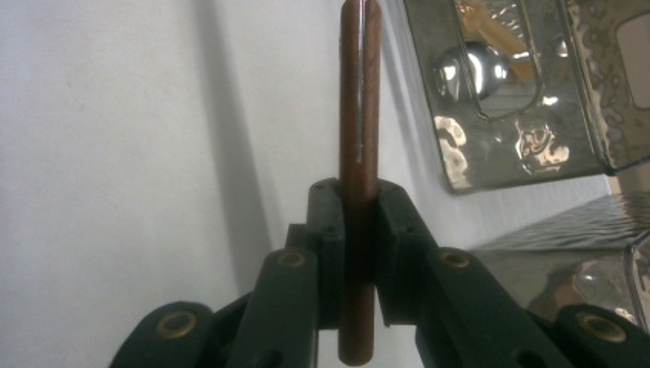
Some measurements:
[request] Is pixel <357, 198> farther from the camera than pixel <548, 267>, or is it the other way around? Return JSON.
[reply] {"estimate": "pixel <548, 267>"}
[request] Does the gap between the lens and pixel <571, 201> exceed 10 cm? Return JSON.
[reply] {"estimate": true}
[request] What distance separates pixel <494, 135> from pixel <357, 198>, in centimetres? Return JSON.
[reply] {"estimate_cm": 11.1}
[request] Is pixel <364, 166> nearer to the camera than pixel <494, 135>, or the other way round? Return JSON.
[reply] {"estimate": "pixel <364, 166>"}
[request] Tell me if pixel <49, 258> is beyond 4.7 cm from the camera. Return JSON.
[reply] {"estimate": true}
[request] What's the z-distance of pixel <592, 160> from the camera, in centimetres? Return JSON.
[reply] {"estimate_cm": 13.3}
